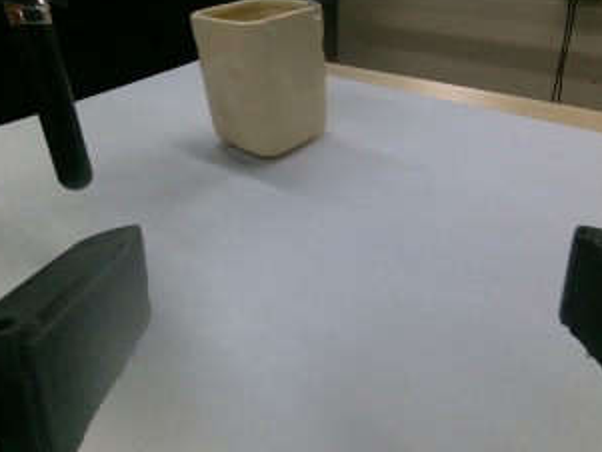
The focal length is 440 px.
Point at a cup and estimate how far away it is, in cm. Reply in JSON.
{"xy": [259, 35], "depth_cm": 29.9}
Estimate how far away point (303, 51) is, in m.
0.329
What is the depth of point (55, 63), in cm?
19.4
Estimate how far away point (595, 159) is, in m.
0.323
